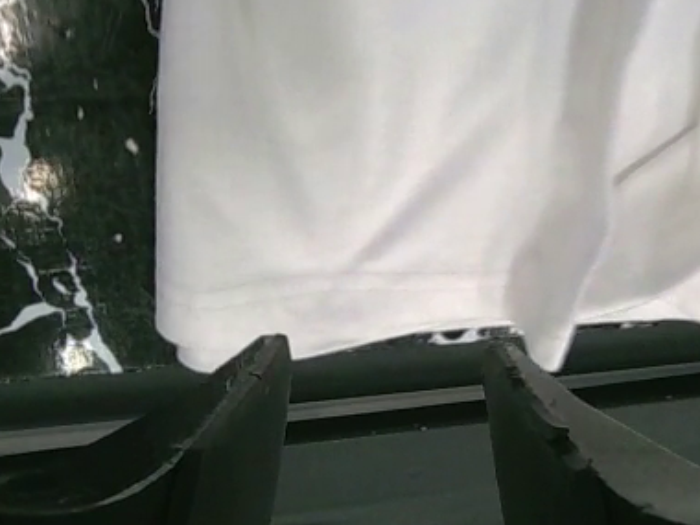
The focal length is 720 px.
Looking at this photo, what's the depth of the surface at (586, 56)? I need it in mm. Maybe 208 mm.
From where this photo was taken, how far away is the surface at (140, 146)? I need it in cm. I'd estimate 20.1 cm.
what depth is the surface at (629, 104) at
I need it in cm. Its depth is about 21.3 cm.
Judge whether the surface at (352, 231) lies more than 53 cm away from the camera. No.
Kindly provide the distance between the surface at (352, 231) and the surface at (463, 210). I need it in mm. Just about 37 mm.
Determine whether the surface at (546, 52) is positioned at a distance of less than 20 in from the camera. Yes.
